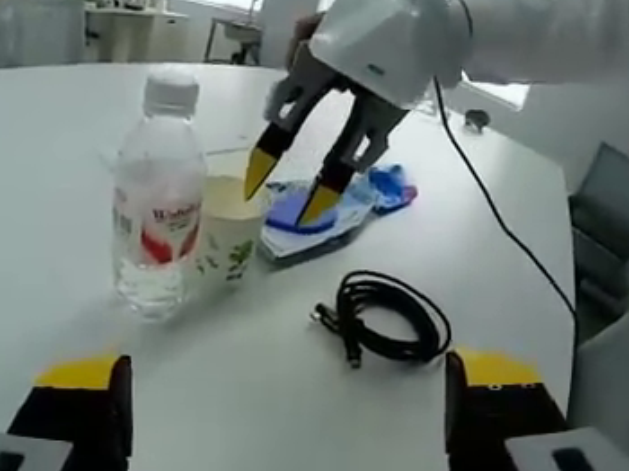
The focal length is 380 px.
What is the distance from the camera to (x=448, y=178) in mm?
786

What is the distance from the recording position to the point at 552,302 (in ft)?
1.513

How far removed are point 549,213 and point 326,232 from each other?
70.6 centimetres

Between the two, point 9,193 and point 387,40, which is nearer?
point 387,40

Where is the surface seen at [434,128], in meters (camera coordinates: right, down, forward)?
(0.431, -0.371, 1.265)

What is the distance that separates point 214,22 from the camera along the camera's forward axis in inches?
111.62

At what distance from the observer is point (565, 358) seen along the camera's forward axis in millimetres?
359

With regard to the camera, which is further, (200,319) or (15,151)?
(15,151)

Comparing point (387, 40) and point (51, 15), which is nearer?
point (387, 40)

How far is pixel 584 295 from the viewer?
5.864 feet

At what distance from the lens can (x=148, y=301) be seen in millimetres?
250

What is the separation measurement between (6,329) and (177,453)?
0.151 m

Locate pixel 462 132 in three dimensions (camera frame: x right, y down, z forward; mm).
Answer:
(597, -396, 1388)

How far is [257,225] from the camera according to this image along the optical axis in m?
0.290

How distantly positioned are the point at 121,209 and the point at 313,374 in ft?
0.589

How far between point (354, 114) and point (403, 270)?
0.223m

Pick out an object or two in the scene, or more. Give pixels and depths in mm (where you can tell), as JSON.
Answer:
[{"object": "clear water bottle", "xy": [159, 205]}, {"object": "grey chair", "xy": [611, 223], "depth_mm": 1519}, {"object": "coiled black cable", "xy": [387, 313]}, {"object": "paper cup", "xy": [230, 232], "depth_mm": 278}]

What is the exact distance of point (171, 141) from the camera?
200 millimetres
